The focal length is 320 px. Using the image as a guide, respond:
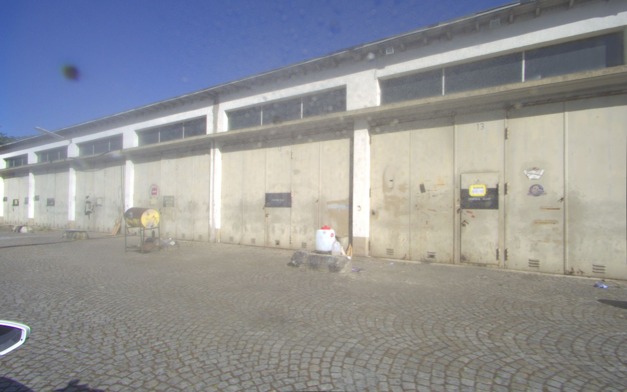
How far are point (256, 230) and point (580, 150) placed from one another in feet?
29.5

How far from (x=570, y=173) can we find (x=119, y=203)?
1766 centimetres

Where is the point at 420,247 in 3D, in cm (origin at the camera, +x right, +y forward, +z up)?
(272, 822, -113)

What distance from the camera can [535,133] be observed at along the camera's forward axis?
23.0ft

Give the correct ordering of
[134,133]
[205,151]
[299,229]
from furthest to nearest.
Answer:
[134,133]
[205,151]
[299,229]

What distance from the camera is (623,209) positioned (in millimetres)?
6236

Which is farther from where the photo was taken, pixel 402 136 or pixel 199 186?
pixel 199 186

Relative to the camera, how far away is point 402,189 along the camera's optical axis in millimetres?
8495

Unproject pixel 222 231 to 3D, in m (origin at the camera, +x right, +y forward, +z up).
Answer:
(-3.44, 12.06, -1.07)

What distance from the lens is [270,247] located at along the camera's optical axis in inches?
425

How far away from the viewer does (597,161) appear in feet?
21.2

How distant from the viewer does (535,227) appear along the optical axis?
696 cm

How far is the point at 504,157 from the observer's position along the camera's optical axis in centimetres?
729

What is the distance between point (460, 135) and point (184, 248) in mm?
8912

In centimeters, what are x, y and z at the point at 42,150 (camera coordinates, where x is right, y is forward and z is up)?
(-1781, 2106, 323)

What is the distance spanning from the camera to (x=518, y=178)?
23.5 ft

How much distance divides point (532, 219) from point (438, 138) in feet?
8.96

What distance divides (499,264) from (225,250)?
781 centimetres

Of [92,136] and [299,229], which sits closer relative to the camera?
[299,229]

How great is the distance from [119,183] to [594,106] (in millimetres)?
18135

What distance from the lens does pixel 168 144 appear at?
13.2 metres

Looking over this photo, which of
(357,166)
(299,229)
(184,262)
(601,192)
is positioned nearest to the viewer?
(601,192)

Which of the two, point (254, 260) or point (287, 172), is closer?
point (254, 260)
